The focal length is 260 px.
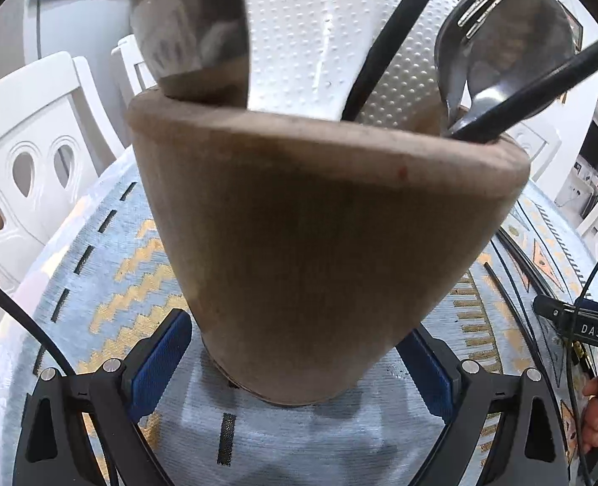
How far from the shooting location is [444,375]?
0.240 ft

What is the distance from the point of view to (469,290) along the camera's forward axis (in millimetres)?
177

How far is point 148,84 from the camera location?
1.404 feet

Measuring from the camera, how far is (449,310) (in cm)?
16.3

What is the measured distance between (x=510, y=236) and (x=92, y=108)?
1.982 ft

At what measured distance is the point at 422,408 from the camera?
117 millimetres

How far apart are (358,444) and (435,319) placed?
0.098m

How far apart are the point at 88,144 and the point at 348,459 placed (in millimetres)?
480

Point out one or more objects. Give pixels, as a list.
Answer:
- brown utensil holder [313,227]

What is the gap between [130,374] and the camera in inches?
2.67

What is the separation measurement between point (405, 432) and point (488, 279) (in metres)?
0.152

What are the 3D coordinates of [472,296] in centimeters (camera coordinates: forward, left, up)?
(17.4, -14.0, -4.3)

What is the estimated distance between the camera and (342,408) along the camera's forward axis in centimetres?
11.9

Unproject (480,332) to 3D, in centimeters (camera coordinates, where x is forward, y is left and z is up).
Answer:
(15.1, -13.4, -6.6)

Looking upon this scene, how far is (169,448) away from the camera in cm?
8.9
